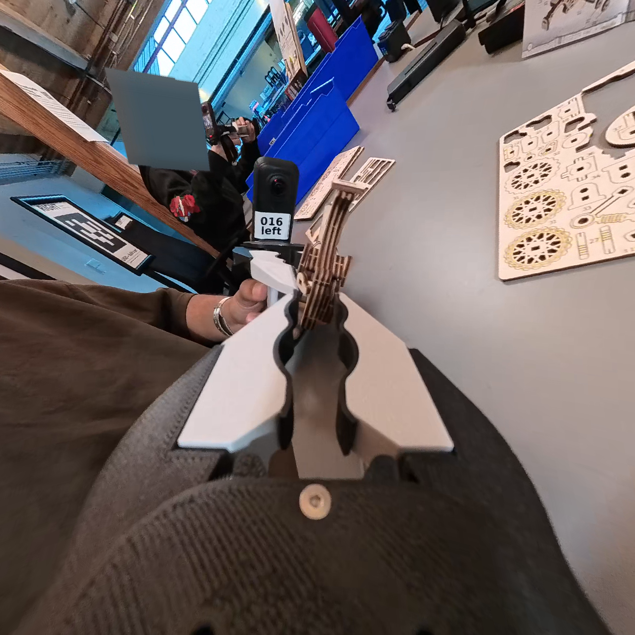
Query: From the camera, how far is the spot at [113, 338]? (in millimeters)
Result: Roughly 307 millimeters from the viewpoint.
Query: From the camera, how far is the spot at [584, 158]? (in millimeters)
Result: Roughly 178 millimeters from the viewpoint.
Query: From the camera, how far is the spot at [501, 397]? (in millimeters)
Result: Roughly 147 millimeters from the viewpoint.
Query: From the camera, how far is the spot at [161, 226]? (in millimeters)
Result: Roughly 4569 millimeters from the viewpoint.
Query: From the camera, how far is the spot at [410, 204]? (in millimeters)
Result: Roughly 302 millimeters from the viewpoint.
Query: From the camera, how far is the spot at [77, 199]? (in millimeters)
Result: Roughly 4316 millimeters from the viewpoint.
